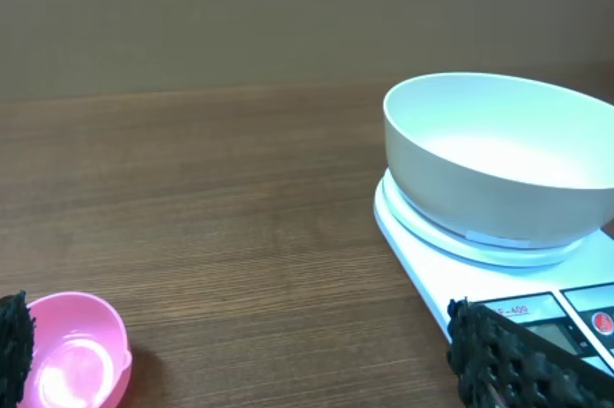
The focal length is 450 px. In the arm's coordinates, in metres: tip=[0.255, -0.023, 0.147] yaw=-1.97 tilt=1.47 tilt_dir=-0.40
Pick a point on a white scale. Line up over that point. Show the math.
White scale: at (591, 301)
Going straight down, the gripper lands: below the image
Gap right in the image ≈ 0.206 m
Gap up in the image ≈ 0.123 m
Image right, in the arm's axes = (cos(yaw), sin(yaw)) = (cos(-1.97), sin(-1.97)) = (-0.389, -0.921)
Image up, in the arm's axes = (-sin(yaw), cos(yaw)) = (0.921, -0.389)
Move = gap right × image right + gap up × image up = 0.206 × (-0.389, -0.921) + 0.123 × (0.921, -0.389) = (0.033, -0.238) m
Goal = tip + move = (0.255, -0.023) + (0.033, -0.238) = (0.288, -0.261) m
Distance to move = √(0.033² + (-0.238)²) = 0.240 m
Lined up already (within 0.02 m)? 0.240 ≥ 0.02, so no
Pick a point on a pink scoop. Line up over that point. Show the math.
Pink scoop: at (79, 375)
Going straight down, the gripper lands: below the image
Gap right in the image ≈ -0.096 m
Gap up in the image ≈ 0.082 m
Image right, in the arm's axes = (cos(yaw), sin(yaw)) = (cos(-1.97), sin(-1.97)) = (-0.389, -0.921)
Image up, in the arm's axes = (-sin(yaw), cos(yaw)) = (0.921, -0.389)
Move = gap right × image right + gap up × image up = -0.096 × (-0.389, -0.921) + 0.082 × (0.921, -0.389) = (0.113, 0.057) m
Goal = tip + move = (0.255, -0.023) + (0.113, 0.057) = (0.368, 0.034) m
Distance to move = √(0.113² + 0.057²) = 0.127 m
Lined up already (within 0.02 m)? 0.127 ≥ 0.02, so no
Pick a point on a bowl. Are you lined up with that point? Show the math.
Bowl: at (523, 159)
Going straight down, the gripper lands: below the image
Gap right in the image ≈ 0.217 m
Gap up in the image ≈ 0.241 m
Image right, in the arm's axes = (cos(yaw), sin(yaw)) = (cos(-1.97), sin(-1.97)) = (-0.389, -0.921)
Image up, in the arm's axes = (-sin(yaw), cos(yaw)) = (0.921, -0.389)
Move = gap right × image right + gap up × image up = 0.217 × (-0.389, -0.921) + 0.241 × (0.921, -0.389) = (0.138, -0.294) m
Goal = tip + move = (0.255, -0.023) + (0.138, -0.294) = (0.393, -0.317) m
Distance to move = √(0.138² + (-0.294)²) = 0.325 m
Lined up (within 0.02 m)? 0.325 ≥ 0.02, so no
